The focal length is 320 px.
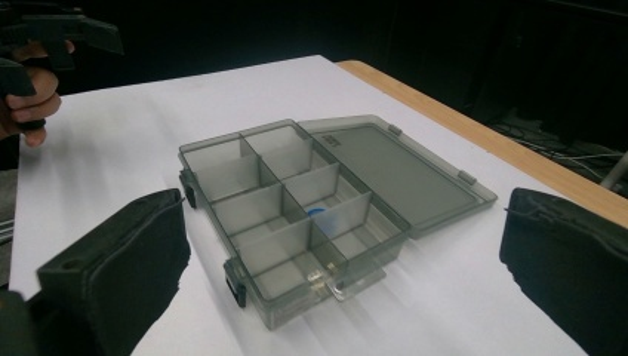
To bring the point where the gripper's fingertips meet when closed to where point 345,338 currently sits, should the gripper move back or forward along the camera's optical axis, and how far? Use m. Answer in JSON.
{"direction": "forward", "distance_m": 0.113}

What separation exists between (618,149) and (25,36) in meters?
2.00

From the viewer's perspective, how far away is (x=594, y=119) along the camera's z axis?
1.44 meters

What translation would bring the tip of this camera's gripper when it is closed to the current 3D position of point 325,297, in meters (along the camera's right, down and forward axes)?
(0.000, 0.083, 0.130)

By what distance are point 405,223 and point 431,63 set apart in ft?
4.66

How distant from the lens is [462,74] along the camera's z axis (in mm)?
1444

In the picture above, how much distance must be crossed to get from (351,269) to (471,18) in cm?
143.2

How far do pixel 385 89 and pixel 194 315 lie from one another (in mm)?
514

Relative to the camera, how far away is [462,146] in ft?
1.43

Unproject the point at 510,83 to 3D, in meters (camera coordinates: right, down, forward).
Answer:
(0.905, -0.432, 1.472)

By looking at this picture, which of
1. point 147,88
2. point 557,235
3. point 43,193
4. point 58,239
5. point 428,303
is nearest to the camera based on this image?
point 557,235

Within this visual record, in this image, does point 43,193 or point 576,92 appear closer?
point 43,193

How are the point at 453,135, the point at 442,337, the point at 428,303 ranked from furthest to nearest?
the point at 453,135, the point at 428,303, the point at 442,337

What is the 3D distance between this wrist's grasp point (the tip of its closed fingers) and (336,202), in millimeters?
219

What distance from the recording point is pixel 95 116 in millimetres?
433

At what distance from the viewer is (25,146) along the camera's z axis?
0.37 meters

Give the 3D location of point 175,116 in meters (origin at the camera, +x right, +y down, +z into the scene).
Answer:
(-0.192, -0.085, 0.447)

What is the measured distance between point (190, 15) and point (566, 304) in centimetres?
79.1

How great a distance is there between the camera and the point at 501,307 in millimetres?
252

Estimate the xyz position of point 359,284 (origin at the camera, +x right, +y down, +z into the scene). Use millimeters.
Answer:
(31, 73, 222)

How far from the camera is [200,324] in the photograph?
8.91 inches

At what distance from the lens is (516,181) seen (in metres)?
0.39

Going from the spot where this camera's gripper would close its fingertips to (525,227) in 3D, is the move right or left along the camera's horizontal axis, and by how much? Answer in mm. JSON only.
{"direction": "right", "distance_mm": 39}

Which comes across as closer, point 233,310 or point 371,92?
point 233,310

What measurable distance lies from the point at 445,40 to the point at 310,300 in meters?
1.47

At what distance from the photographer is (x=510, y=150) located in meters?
0.45

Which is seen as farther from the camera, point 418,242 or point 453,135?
point 453,135
